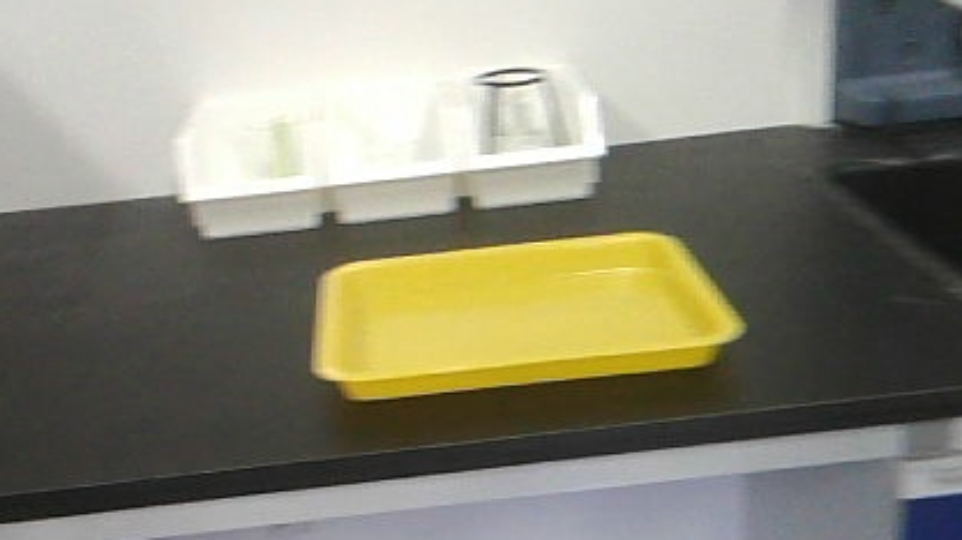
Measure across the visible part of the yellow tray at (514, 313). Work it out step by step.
Actual span: about 33.2 cm
Edges: (318, 334), (719, 293)
Span in pixels = sqrt((719 - 318)^2 + (334 - 293)^2) = 403 px
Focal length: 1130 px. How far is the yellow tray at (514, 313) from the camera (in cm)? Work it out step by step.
Depth = focal length * actual span / span in pixels = 1130 * 33.2 / 403 = 93.1 cm
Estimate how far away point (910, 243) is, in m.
1.077
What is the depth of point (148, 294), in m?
1.158
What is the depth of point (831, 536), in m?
1.028
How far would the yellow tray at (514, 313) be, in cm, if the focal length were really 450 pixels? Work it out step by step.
Depth = focal length * actual span / span in pixels = 450 * 33.2 / 403 = 37.1 cm
